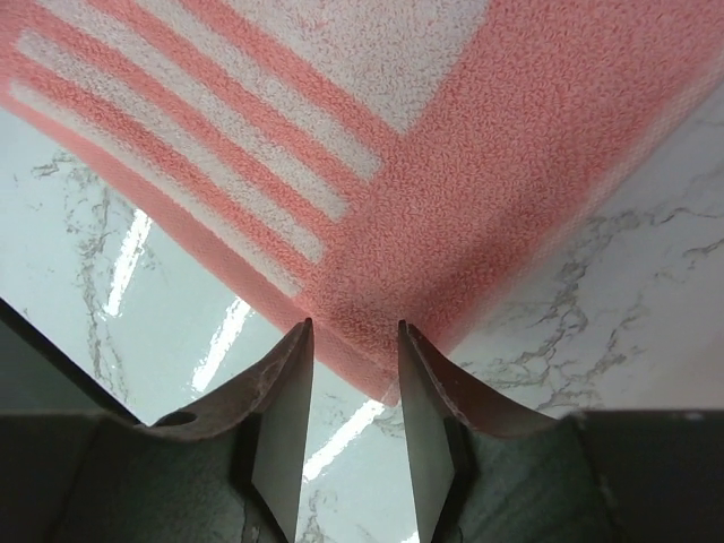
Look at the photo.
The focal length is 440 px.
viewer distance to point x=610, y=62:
11.0 centimetres
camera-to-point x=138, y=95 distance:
16.4 centimetres
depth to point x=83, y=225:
20.3 centimetres
